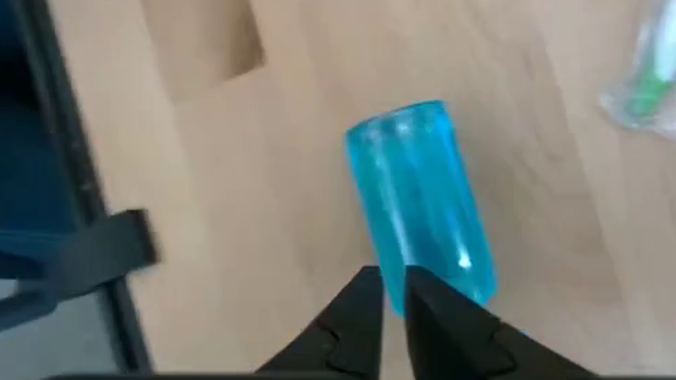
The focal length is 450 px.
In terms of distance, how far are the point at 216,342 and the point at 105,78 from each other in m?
0.119

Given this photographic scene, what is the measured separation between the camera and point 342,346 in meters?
0.064

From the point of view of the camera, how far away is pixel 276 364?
2.34 inches

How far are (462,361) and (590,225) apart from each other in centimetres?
9.2

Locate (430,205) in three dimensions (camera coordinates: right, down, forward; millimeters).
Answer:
(27, 4, 129)

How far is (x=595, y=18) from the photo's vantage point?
132mm

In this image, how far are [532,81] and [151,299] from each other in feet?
0.546

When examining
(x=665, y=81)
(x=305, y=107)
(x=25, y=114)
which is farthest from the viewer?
(x=25, y=114)

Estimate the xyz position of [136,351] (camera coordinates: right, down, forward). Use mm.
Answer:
(-86, 69, 188)

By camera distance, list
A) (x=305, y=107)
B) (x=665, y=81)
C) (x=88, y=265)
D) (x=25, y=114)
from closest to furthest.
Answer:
(x=665, y=81) < (x=305, y=107) < (x=88, y=265) < (x=25, y=114)

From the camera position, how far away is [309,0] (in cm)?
15.9

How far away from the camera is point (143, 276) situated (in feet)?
0.609

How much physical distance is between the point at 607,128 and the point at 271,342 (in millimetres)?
137

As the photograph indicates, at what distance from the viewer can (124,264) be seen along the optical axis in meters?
0.181

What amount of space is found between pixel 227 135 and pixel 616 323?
14.7cm

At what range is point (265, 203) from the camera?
0.167 metres

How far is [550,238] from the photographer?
0.137m

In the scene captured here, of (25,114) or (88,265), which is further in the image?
(25,114)

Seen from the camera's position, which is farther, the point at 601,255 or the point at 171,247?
the point at 171,247

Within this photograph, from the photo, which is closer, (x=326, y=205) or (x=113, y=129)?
(x=326, y=205)

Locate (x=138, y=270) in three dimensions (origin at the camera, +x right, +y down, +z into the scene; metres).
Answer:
(-0.084, 0.034, 0.186)

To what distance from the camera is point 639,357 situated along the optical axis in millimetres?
130
